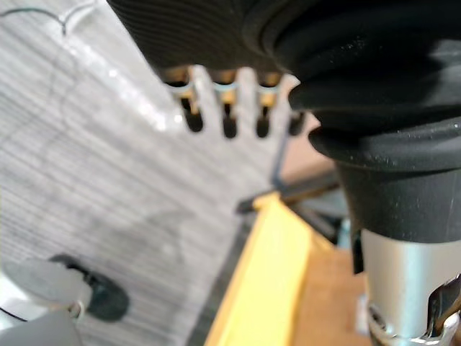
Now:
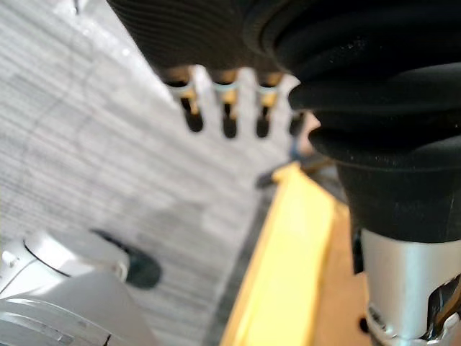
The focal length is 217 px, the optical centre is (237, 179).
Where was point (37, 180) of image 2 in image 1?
[2, 200]
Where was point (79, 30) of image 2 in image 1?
[66, 49]
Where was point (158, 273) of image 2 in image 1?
[125, 304]
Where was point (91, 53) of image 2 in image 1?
[76, 72]
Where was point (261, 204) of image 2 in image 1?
[241, 230]
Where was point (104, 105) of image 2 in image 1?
[85, 125]
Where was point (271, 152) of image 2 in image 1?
[254, 178]
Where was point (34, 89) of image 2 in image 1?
[11, 104]
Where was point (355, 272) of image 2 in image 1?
on the gripper
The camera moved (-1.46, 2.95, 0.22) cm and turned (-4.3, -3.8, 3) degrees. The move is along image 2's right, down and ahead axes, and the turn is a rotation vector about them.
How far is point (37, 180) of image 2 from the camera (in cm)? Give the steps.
Match in image 1: (2, 200)
Lens distortion: small
Without the rotation = (2, 200) rotated by (4.3, 3.8, -3) degrees = (33, 194)
Disparity in y = 194 − 180 = 14 px
Pixels from centre = 194 − 179 = 15 px
Depth = (focal length × move down − pixels from centre × move ahead) ÷ disparity = (217 × 2.95 − 15 × 0.22) ÷ 14 = (640.15 − 3.3) ÷ 14 = 636.85 ÷ 14 = 45.5 cm
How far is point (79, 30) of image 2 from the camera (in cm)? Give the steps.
Match in image 1: (66, 49)
Lens distortion: small
Without the rotation = (66, 49) rotated by (4.3, 3.8, -3) degrees = (74, 42)
Disparity in y = 42 − 30 = 12 px
Pixels from centre = 42 − 179 = -137 px
Depth = (focal length × move down − pixels from centre × move ahead) ÷ disparity = (217 × 2.95 − (-137) × 0.22) ÷ 12 = (640.15 − (-30.14)) ÷ 12 = 670.29 ÷ 12 = 55.9 cm
